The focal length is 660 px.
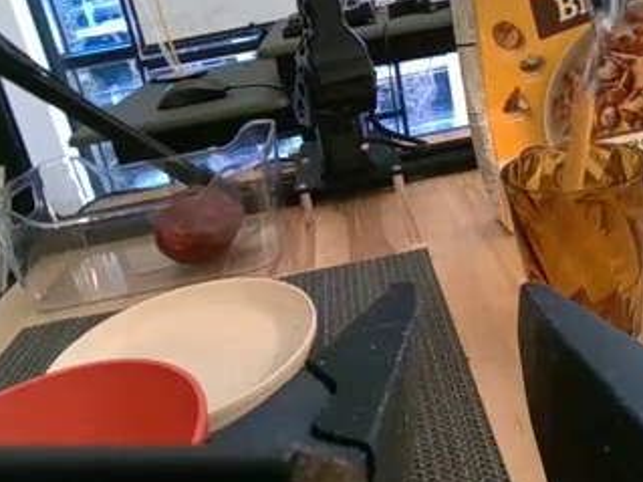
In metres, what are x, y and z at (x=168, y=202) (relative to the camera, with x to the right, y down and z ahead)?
(-0.141, -0.037, 0.639)

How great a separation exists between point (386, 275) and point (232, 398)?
0.193 metres

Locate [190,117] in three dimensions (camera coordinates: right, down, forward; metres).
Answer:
(-0.212, -0.205, 1.109)

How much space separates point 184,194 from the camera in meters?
0.643

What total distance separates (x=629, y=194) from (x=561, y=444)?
0.978 feet

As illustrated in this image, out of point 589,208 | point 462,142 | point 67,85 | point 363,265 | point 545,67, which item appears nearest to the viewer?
point 589,208

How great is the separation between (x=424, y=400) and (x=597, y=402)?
1.105 ft

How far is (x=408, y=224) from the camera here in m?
0.646

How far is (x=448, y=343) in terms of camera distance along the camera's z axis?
44.2cm

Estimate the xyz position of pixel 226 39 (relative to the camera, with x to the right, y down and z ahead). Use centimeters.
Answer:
(-48.7, -106.1, 346.1)

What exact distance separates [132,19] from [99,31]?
300 mm

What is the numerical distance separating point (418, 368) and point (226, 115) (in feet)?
2.502

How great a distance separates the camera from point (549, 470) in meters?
0.090

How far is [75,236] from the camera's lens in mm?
634

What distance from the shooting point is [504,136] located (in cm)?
55.0

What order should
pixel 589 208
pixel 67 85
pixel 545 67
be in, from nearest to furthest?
pixel 589 208 < pixel 545 67 < pixel 67 85

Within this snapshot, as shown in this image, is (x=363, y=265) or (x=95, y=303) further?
(x=95, y=303)

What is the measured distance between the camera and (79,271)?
64.3 centimetres

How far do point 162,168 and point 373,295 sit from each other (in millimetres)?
345

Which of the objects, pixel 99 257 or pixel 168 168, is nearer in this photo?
pixel 99 257

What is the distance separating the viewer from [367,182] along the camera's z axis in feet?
2.487

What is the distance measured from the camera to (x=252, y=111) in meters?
1.096

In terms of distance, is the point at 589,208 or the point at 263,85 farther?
the point at 263,85
